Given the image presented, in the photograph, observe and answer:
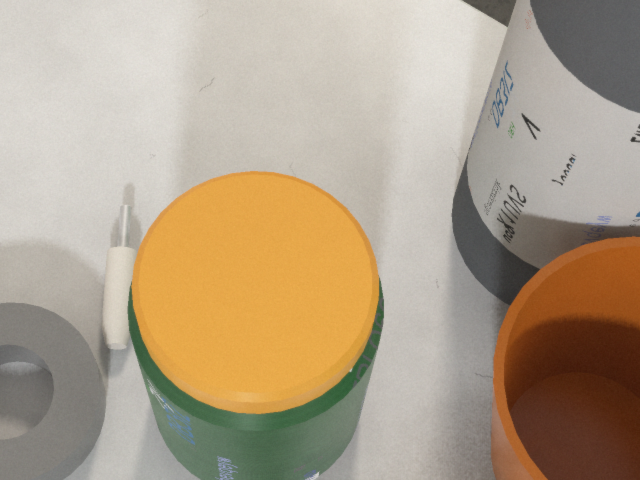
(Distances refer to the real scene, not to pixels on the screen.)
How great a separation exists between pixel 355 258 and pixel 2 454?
14.6cm

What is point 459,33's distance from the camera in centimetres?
50.6

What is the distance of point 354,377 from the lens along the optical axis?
354 millimetres

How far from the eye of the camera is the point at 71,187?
47.4cm

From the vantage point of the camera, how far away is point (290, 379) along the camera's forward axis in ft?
1.09

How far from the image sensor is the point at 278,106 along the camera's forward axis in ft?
1.61

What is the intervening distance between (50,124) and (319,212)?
0.555ft

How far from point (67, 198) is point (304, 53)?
0.348 ft

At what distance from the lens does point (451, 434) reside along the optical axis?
1.458ft

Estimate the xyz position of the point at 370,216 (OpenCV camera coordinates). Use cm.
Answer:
(1.8, -0.9, 47.4)

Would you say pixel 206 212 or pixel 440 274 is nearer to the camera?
pixel 206 212

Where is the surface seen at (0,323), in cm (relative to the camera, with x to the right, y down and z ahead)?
(-10.6, 2.8, 43.3)

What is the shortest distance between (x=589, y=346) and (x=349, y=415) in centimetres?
9.6

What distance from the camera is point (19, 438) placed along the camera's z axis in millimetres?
419

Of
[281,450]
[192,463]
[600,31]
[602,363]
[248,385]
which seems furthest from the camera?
[602,363]

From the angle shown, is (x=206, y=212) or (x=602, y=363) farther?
(x=602, y=363)

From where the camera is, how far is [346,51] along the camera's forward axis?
0.50 meters
